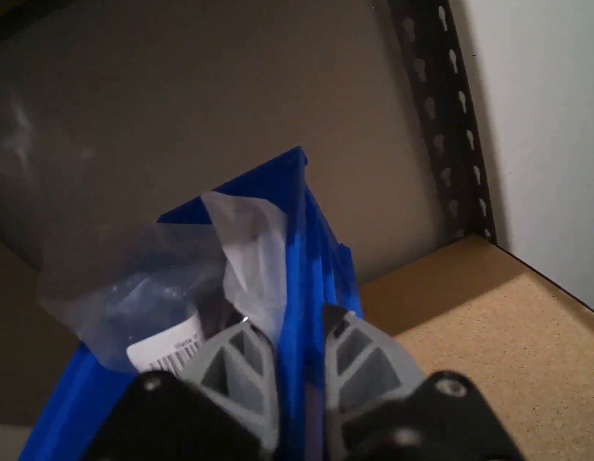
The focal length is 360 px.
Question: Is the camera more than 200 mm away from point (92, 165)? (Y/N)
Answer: Y

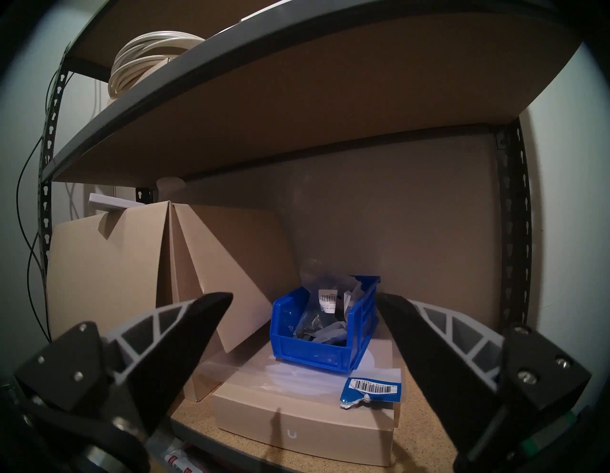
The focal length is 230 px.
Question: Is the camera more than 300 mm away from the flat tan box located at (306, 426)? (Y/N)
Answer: N

